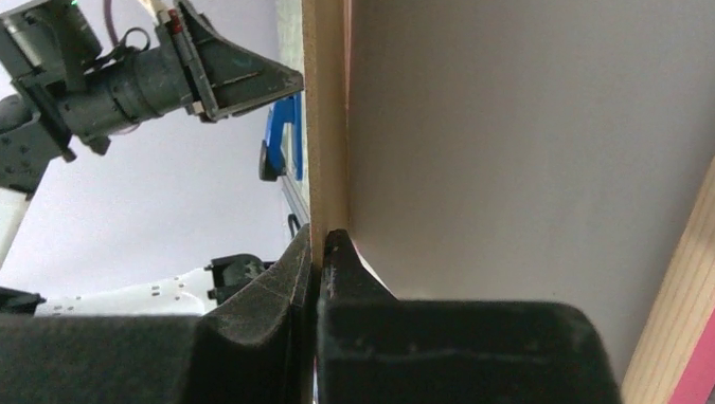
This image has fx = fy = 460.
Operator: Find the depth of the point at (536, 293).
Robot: About 206 millimeters
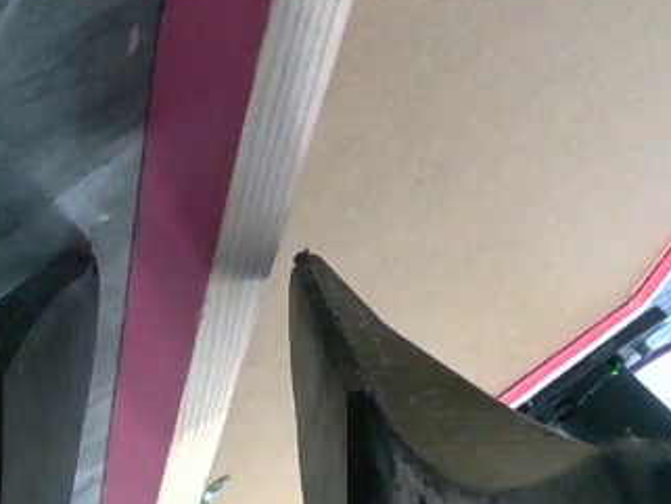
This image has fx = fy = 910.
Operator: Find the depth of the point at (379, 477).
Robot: About 64 millimeters
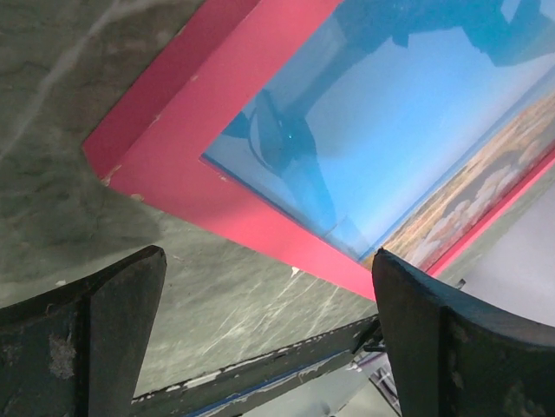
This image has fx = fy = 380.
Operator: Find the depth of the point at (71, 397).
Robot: About 84 millimeters
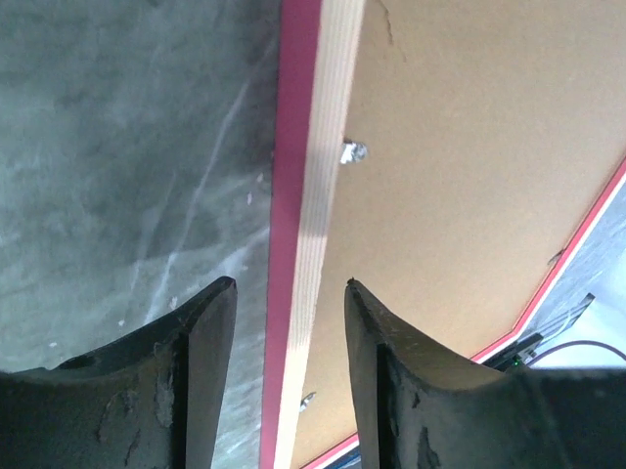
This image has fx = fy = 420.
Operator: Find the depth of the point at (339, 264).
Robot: About 204 millimeters
